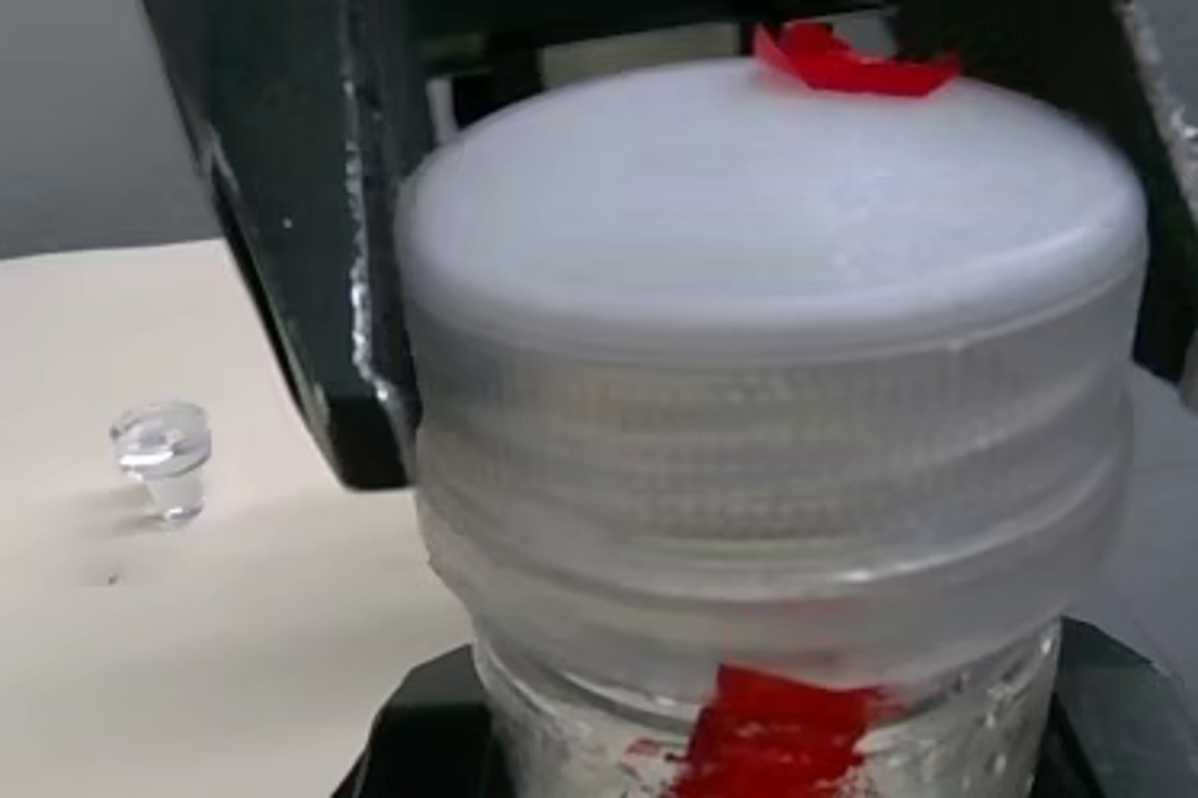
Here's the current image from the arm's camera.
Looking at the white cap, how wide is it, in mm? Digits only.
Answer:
32
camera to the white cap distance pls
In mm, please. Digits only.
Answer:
51
